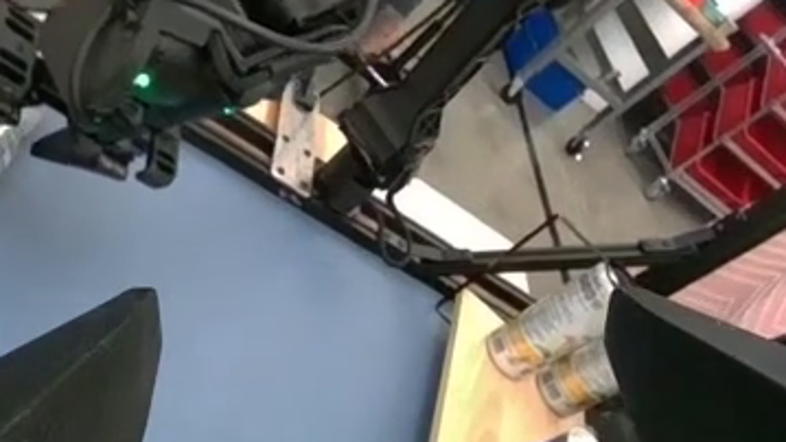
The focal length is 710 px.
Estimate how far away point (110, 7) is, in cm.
37.7
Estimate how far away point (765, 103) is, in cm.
323.6
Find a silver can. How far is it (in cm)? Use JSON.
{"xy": [579, 384], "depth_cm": 67.1}
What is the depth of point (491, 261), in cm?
77.2
